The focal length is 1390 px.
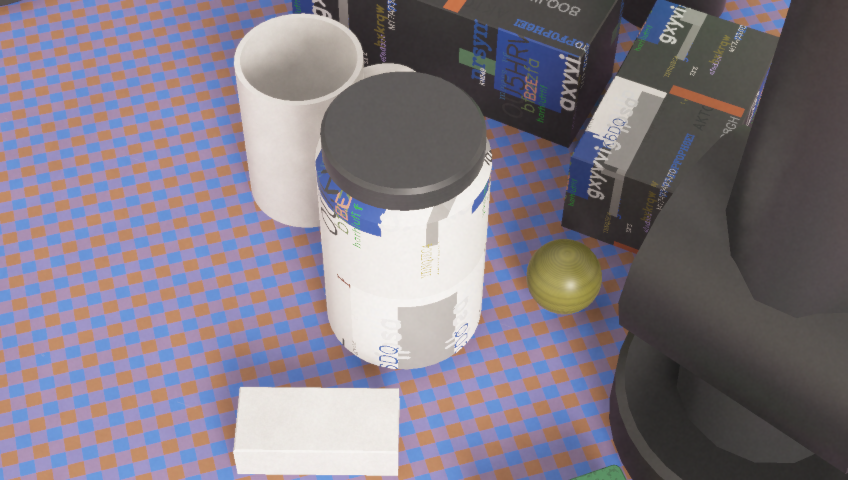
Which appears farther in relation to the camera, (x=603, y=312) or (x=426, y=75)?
(x=603, y=312)

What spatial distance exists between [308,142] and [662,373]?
0.706 ft

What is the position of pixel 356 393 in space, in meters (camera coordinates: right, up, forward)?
(-0.033, -0.076, 0.685)

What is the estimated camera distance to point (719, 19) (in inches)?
31.37

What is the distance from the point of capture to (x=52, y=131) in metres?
0.82

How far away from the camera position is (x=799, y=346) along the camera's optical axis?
1.847 ft

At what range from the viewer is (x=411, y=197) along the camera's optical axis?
2.003 feet

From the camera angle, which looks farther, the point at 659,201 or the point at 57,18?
the point at 57,18

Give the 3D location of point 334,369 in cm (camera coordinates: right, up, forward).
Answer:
(-4.6, -6.7, 72.1)

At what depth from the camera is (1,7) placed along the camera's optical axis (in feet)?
2.90

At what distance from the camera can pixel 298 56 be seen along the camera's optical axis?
0.76 m

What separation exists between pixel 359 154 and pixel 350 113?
25mm

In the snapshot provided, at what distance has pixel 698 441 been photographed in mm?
658

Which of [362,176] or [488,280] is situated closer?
[362,176]

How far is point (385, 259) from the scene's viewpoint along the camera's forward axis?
25.27 inches

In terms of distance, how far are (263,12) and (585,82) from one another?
22.2 cm

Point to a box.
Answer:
(662, 119)

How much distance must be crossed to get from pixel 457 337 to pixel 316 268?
0.319 ft
